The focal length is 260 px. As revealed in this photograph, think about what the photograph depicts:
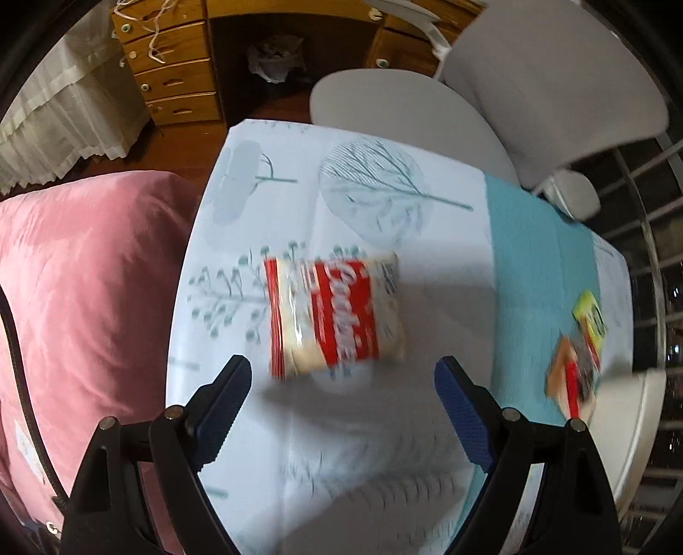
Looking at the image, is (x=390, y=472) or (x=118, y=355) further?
(x=118, y=355)

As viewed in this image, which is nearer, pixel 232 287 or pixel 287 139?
pixel 232 287

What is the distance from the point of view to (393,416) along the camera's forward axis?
0.508 ft

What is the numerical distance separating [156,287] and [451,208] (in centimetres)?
40.2

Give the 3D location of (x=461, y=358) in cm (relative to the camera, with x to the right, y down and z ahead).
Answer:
(8.7, 4.9, 17.1)

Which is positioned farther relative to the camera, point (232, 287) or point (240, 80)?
point (240, 80)

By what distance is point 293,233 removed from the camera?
0.167 m

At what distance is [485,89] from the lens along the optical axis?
0.416 meters

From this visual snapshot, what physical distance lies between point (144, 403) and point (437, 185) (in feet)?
1.534

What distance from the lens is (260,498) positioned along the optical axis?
128 millimetres

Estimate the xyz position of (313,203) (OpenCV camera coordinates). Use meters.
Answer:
(-0.019, -0.059, 0.174)

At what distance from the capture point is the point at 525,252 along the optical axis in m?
0.202

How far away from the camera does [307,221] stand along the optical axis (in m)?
0.171

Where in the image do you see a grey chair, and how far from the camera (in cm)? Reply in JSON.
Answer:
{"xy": [426, 115], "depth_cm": 47.2}

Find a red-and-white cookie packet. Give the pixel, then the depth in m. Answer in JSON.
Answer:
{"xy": [335, 316], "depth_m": 0.147}

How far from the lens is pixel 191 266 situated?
0.498 feet

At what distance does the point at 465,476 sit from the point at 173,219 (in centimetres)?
48.1

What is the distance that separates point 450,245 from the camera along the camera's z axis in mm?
186

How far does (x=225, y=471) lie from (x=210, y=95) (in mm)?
1042

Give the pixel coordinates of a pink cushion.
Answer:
(85, 299)
